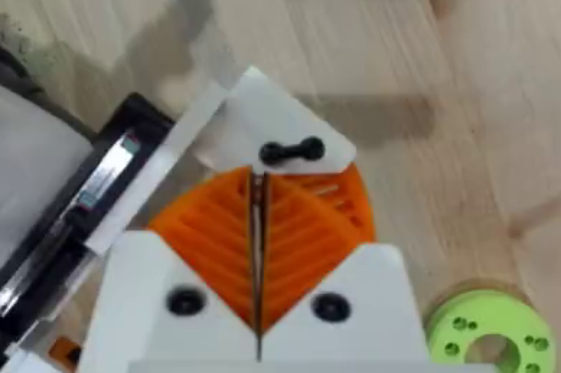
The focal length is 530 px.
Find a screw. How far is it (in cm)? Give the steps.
Location: (292, 151)
Edge pixels: (259, 155), (325, 146)
Apparent span = √((325 - 259)² + (155 - 146)²) = 67 px
True span ≈ 2.3 cm
Distance from the camera = focal length · true span / apparent span = 530 · 2.3 / 67 = 18.2 cm
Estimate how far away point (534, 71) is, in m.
0.359
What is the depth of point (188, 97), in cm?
36.7
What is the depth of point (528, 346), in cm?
36.0
